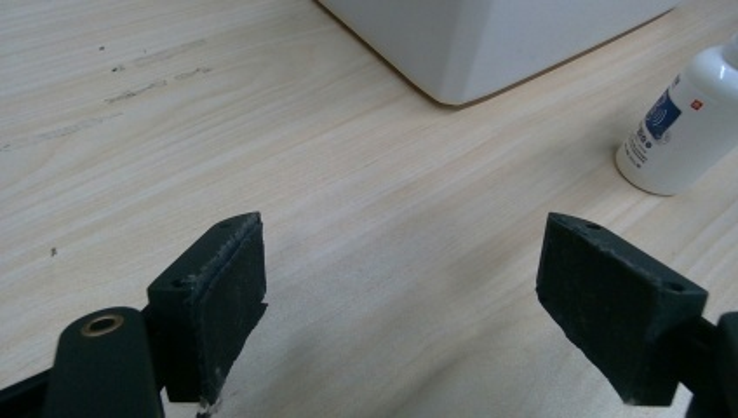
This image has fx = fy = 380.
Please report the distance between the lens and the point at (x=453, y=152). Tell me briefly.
The distance between the lens and the point at (x=453, y=152) is 17 centimeters.
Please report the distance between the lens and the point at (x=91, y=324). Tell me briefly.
The distance between the lens and the point at (x=91, y=324) is 6 centimeters.
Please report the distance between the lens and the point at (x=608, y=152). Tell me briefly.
The distance between the lens and the point at (x=608, y=152) is 17 centimeters.
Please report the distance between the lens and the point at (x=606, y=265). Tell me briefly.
The distance between the lens and the point at (x=606, y=265) is 8 centimeters.
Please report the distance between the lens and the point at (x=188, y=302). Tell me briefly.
The distance between the lens and the point at (x=188, y=302) is 6 centimeters.
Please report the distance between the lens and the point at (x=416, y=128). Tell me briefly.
The distance between the lens and the point at (x=416, y=128) is 18 centimeters.
